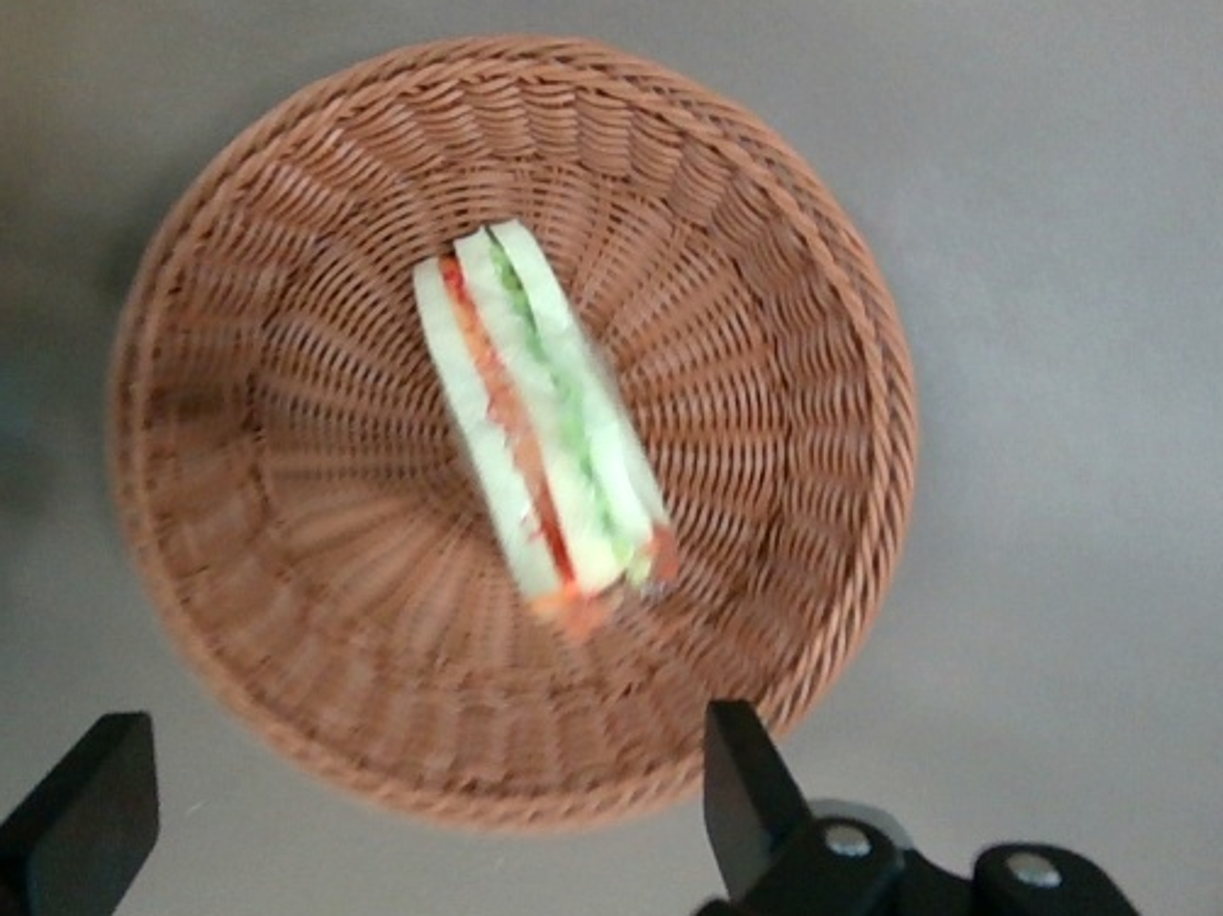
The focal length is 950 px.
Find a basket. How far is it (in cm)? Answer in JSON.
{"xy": [271, 529], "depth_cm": 39.2}
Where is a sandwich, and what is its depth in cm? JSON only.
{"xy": [542, 420], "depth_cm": 29.3}
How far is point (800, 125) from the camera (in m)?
0.37
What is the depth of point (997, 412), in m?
0.39
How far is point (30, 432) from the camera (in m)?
0.40
